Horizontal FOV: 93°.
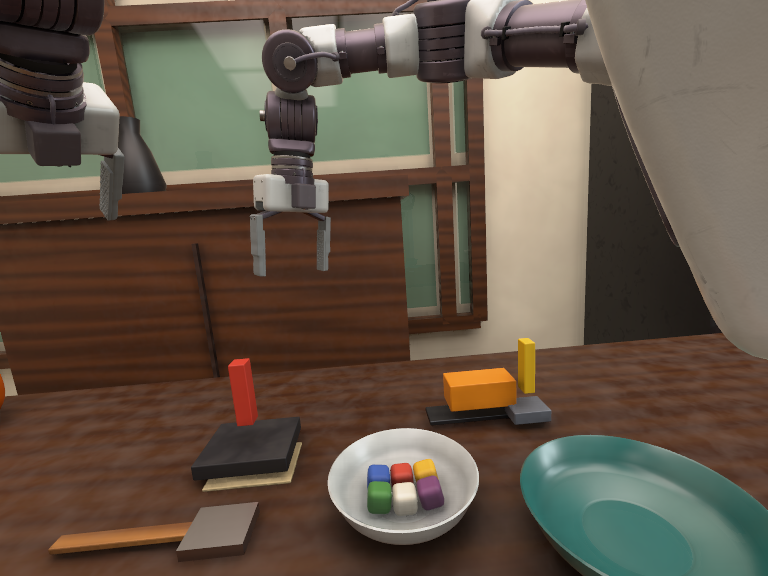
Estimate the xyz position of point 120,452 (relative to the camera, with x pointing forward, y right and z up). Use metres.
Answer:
(0.602, -0.434, -0.271)

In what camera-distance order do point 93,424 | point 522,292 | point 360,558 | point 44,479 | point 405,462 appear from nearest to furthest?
point 360,558
point 405,462
point 44,479
point 93,424
point 522,292

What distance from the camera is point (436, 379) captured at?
78.6 centimetres

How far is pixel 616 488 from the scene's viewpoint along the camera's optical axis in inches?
17.12

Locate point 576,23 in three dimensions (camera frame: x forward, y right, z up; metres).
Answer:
(0.343, 0.181, 0.248)

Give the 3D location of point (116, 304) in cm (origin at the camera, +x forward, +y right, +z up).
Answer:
(94.2, -68.9, -4.3)

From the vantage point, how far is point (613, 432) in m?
0.56

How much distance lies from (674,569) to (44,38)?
69.9 cm

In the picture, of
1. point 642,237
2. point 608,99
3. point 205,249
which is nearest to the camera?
point 205,249

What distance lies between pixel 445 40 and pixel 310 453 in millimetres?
613

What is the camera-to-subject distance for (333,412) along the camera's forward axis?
0.68 m

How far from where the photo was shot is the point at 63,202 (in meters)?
0.87

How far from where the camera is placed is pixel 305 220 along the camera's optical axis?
93.0 cm

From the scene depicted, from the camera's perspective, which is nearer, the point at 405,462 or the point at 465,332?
the point at 405,462

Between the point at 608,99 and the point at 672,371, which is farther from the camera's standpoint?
the point at 608,99

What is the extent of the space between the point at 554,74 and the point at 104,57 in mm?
1656

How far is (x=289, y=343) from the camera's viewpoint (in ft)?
3.23

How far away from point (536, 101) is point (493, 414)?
4.384ft

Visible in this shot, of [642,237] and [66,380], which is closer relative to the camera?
[66,380]

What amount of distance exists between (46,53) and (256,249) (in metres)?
0.30

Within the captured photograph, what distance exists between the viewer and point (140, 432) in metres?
0.66

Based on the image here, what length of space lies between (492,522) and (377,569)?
138mm

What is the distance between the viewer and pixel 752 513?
353mm
